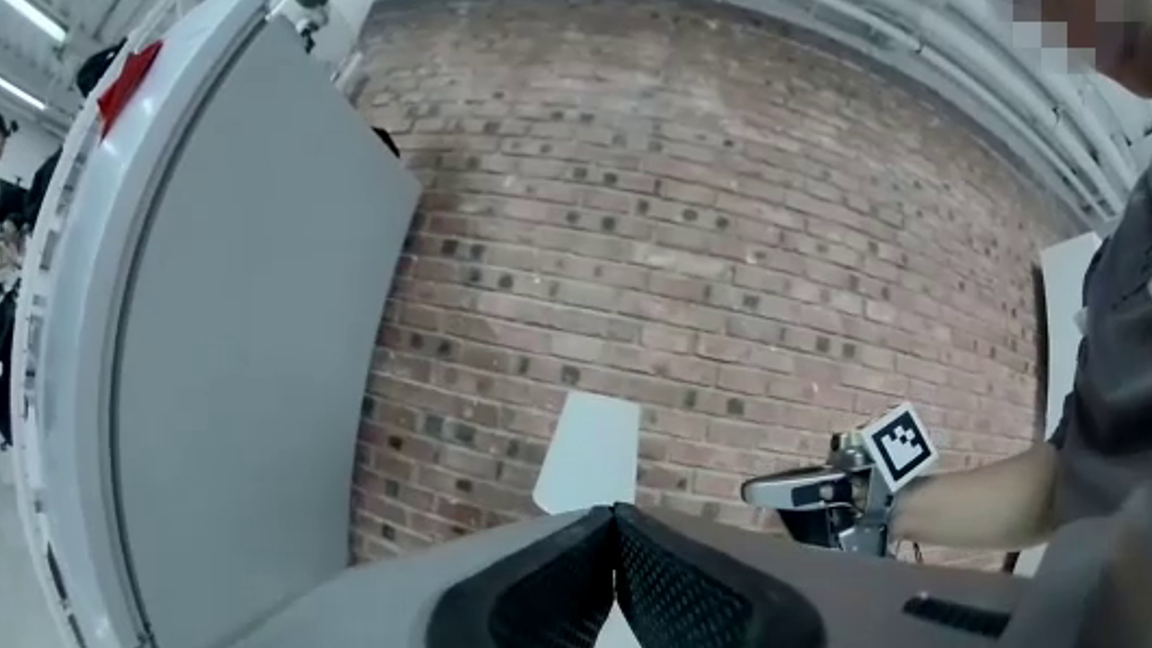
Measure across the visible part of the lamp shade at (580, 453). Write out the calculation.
True span: about 13.4 cm
Edge pixels: (547, 451), (638, 458)
Apparent span = sqrt((638 - 547)^2 + (458 - 451)^2) = 91 px
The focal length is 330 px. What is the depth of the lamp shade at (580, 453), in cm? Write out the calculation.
Distance = focal length * true span / apparent span = 330 * 13.4 / 91 = 48.6 cm
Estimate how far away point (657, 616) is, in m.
0.078
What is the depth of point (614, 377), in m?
0.686
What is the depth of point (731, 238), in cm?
71.3
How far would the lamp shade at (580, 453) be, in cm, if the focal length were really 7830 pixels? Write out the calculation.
Distance = focal length * true span / apparent span = 7830 * 13.4 / 91 = 1153.0 cm
